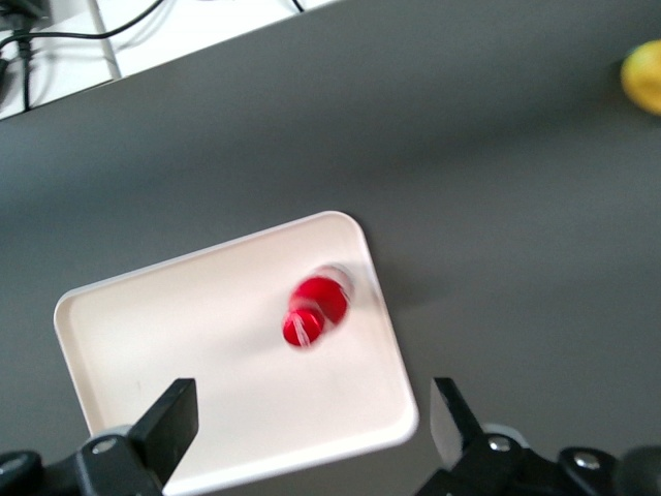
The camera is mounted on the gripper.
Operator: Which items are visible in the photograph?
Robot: A pale tray, a red bottle-like object, a yellow rounded object, black cables and gripper fingers.
Operator: How far away from the viewer does pixel (497,94) sit, in millimeters? Answer in a sentence.
Robot: In this image, the depth of pixel (497,94) is roughly 412 mm.
Operator: Estimate how far from the lens the tray at (177,331) is. [millimeters] Answer in a sentence.
Robot: The range from the camera to the tray at (177,331) is 450 mm.
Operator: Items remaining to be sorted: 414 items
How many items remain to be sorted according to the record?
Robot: 414 items
Operator: Calculate the distance from pixel (526,225) to the tray at (177,331). [millimeters] Tell me briefly.
Robot: From pixel (526,225) to the tray at (177,331) it is 399 mm.
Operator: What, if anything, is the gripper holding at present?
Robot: The gripper is not holding anything.
Operator: How much distance lies between pixel (497,94) and pixel (429,26), point to point, in millimeters? Tell me briefly.
Robot: Pixel (497,94) and pixel (429,26) sit about 101 mm from each other.
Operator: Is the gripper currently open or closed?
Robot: The gripper is open.
